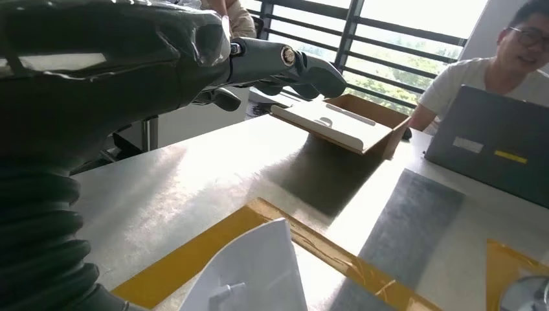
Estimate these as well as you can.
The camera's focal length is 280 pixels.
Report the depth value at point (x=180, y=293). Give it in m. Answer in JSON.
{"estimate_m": 0.286}
